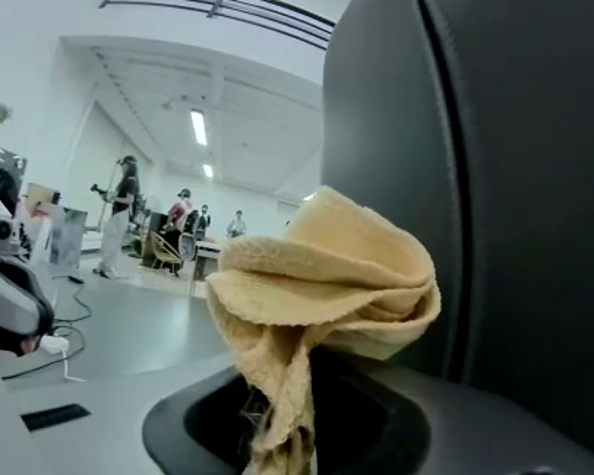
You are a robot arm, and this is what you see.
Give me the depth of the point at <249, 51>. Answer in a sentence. That's 1.85 m.
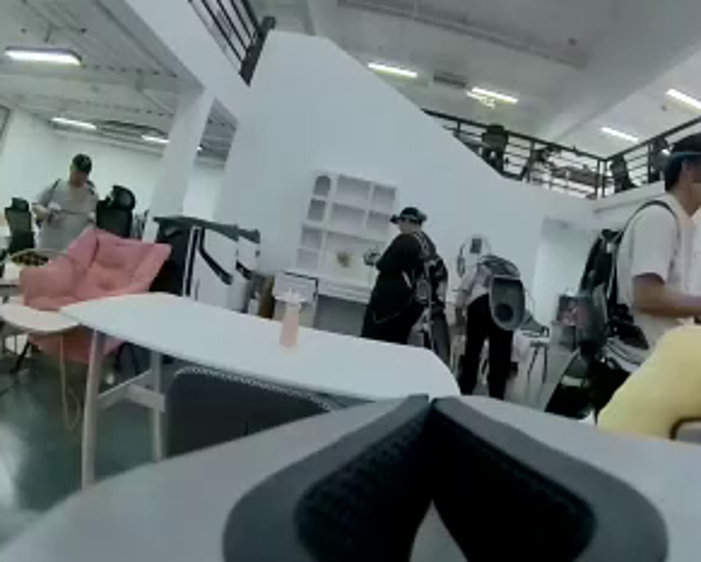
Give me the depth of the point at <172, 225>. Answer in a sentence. That's 2.97 m.
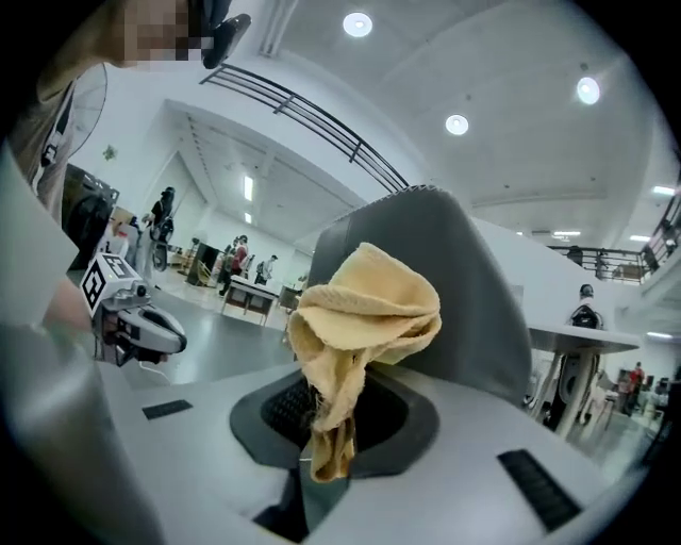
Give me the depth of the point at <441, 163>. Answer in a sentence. That's 3.84 m.
